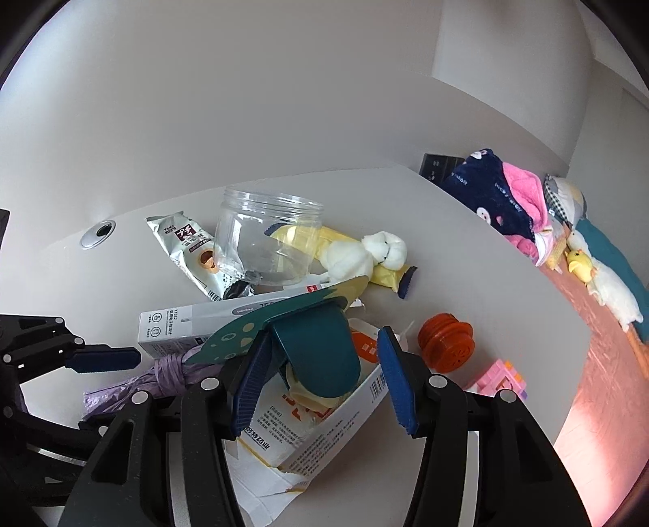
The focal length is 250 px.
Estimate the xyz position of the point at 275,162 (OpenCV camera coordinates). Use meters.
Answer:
(-0.077, -0.173, 0.357)

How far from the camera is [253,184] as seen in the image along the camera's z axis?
1.145ft

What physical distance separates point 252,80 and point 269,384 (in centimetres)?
34.7

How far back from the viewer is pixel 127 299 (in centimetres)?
18.0

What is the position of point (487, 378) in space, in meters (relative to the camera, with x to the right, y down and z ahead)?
(0.107, 0.069, 0.127)

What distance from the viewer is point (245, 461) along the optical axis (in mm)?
111

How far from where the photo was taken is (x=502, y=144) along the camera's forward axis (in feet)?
1.968

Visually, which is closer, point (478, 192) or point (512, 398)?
point (512, 398)

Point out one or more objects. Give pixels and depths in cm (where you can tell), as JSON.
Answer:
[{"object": "white carton", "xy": [325, 438]}, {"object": "teal wrapper", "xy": [316, 348], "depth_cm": 11.8}, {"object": "clear jar", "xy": [267, 239]}, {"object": "yellow wrapper", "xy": [325, 239], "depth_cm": 22.0}]

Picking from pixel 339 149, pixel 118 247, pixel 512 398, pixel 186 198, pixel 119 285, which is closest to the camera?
pixel 512 398

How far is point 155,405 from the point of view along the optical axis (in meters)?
0.062

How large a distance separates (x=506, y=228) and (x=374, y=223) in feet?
1.168

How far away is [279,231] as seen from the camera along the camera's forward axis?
0.584ft

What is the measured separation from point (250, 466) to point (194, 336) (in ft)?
0.296

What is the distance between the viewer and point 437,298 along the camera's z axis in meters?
0.224

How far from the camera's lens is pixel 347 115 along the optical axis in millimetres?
349

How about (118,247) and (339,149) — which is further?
(339,149)

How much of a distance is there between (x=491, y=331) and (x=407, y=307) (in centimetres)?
9.5
